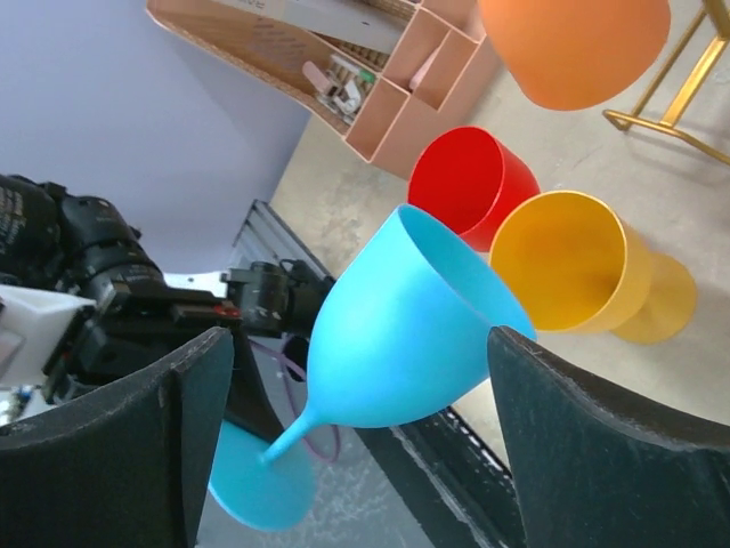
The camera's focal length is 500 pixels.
> In image terms, is the yellow cup at (592,284) left of the end effector? Answer in JSON.
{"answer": false}
> In the approach direction, what's the distance between the fingertips and the yellow cup at (592,284)? (in centimetres) Answer in JSON.
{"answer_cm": 14.2}
